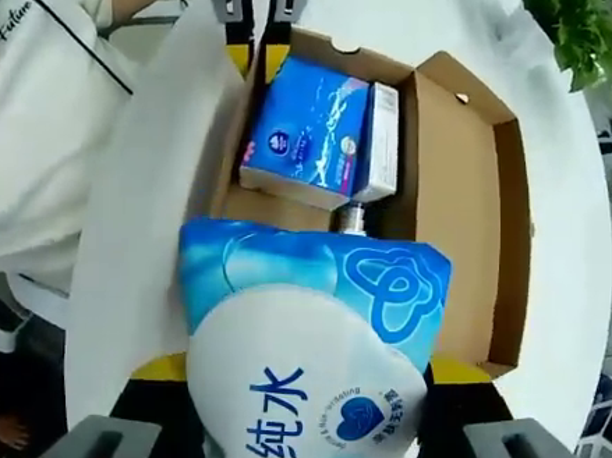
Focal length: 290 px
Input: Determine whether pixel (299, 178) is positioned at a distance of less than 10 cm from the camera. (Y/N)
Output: N
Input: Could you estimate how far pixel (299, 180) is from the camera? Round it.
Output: 24 cm
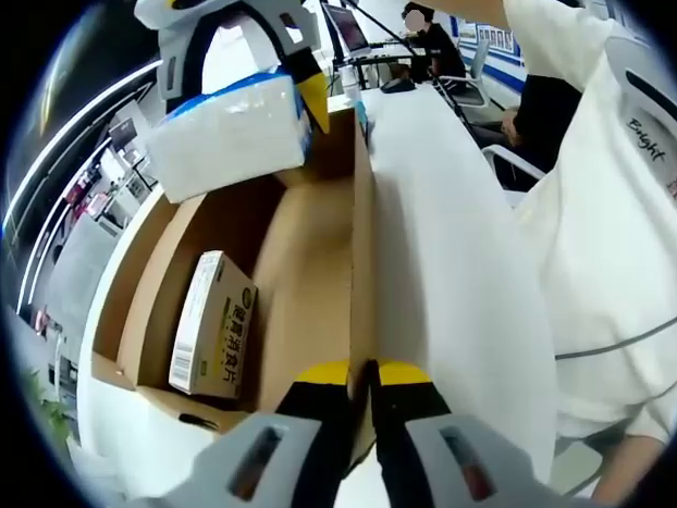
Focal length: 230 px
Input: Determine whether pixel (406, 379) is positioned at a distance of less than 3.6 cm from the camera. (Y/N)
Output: N
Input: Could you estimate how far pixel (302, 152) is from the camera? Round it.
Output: 11 cm
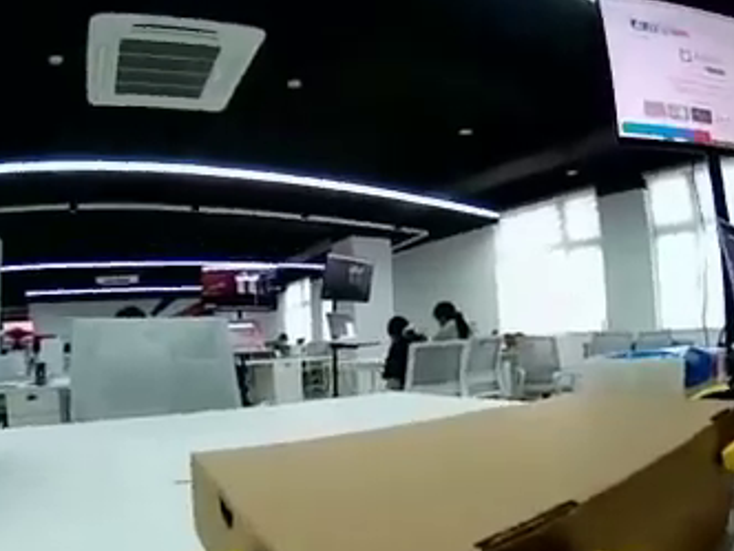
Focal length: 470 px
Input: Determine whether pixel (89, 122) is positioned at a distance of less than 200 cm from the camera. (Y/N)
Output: N
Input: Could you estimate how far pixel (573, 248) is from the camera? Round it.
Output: 514 cm
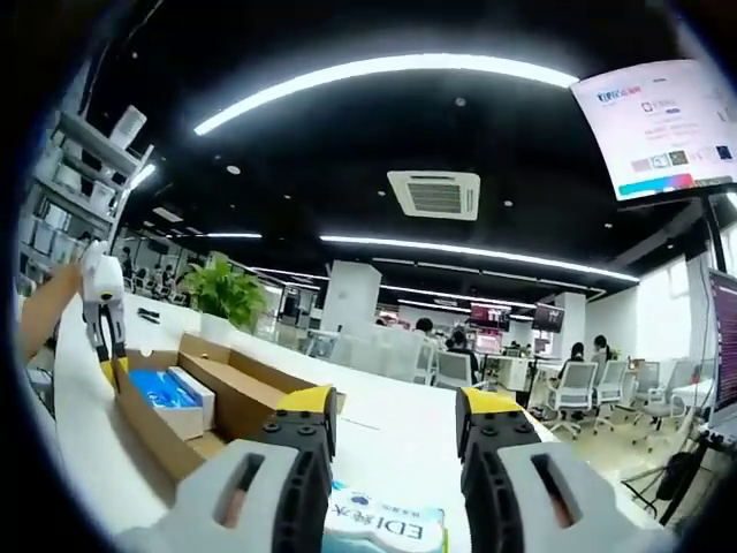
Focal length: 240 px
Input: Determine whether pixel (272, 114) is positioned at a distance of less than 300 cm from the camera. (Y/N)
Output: Y
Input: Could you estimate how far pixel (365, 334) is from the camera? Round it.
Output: 132 cm
